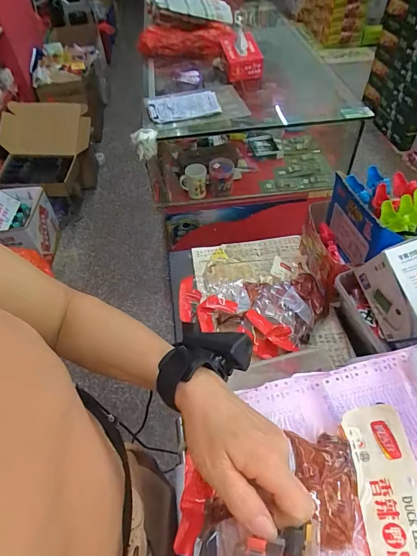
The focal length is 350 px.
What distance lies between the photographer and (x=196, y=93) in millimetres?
1135

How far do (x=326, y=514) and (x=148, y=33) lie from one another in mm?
1668

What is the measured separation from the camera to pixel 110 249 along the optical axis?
1.845m

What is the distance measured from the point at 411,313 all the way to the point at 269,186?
83.9 cm

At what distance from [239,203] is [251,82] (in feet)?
1.958

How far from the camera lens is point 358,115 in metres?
1.041

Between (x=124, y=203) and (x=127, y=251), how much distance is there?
0.384 meters

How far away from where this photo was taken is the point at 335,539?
318 mm

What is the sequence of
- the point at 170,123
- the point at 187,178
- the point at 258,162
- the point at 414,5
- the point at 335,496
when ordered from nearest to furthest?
the point at 335,496 < the point at 170,123 < the point at 187,178 < the point at 258,162 < the point at 414,5

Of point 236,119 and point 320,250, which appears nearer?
point 320,250

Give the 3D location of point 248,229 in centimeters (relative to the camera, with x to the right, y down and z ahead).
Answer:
(15.0, -18.2, 129.2)

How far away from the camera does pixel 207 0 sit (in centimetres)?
131.8

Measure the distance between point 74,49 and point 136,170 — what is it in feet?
2.817

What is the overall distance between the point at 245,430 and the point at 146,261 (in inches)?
62.59

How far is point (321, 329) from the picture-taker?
700mm

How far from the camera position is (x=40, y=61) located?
2.134 meters

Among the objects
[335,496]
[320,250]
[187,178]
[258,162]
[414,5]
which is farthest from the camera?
[414,5]

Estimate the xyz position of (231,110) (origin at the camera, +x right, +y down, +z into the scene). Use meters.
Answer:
(0.071, -0.515, 1.068)

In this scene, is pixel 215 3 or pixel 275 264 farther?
pixel 215 3

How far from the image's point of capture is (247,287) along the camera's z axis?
732 millimetres

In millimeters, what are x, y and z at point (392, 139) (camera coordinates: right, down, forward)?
(1182, -892, 2225)

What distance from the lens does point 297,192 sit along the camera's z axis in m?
1.231

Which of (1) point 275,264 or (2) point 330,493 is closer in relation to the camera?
(2) point 330,493
